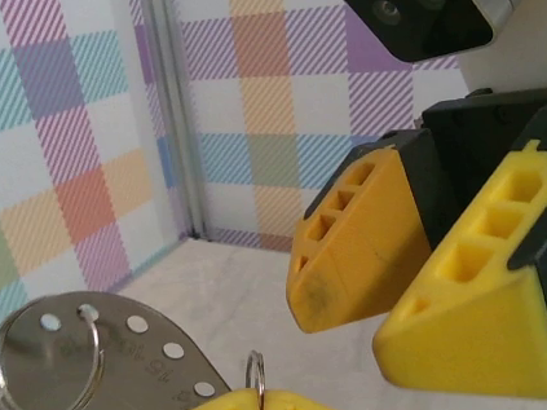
Operator: How far off is the spot at (254, 4) from the spot at (188, 217), in inches? A rough figure will do.
Robot: The straight-line distance between the spot at (188, 217) and the spot at (254, 4) is 15 inches.
Operator: How far off is the spot at (154, 57) from the spot at (445, 286), in inches? A rough figure will do.
Robot: The straight-line distance between the spot at (445, 286) and the spot at (154, 57) is 30 inches.
Operator: How far off is the spot at (105, 40) from the spot at (190, 194), in inches? A rough figure will do.
Robot: The straight-line distance between the spot at (190, 194) and the spot at (105, 40) is 11 inches.
Operator: the spot at (188, 217) vs the spot at (254, 4), which is further away
Robot: Out of the spot at (188, 217) and the spot at (254, 4), the one further from the camera is the spot at (188, 217).
Operator: Depth estimate for the spot at (495, 373), please. (in inches) A rough figure will do.
Robot: From where the picture was taken, the spot at (495, 373) is about 4 inches away.
Operator: Tell me how far into the scene the spot at (445, 286) sits, measured from the camera. (in inches) A rough figure will do.
Robot: The photo places the spot at (445, 286) at a depth of 5 inches.
Operator: Need the farther of the spot at (190, 194) and the spot at (105, 40) from the camera.
Robot: Ranking the spot at (190, 194) and the spot at (105, 40) by depth, the farther comes out as the spot at (190, 194).
